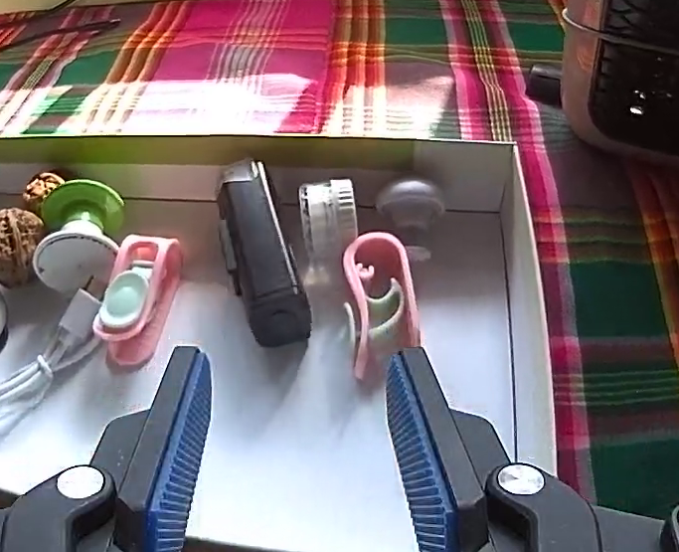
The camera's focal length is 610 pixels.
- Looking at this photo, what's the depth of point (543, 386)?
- About 15.5 centimeters.
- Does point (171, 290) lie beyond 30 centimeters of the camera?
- Nope.
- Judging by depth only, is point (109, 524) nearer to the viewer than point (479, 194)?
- Yep.
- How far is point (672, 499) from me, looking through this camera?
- About 16.1 centimeters.
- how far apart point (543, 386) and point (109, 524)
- About 11.6 centimeters.
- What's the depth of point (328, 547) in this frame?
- About 16.1 centimeters.
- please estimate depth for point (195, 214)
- About 24.4 centimeters.
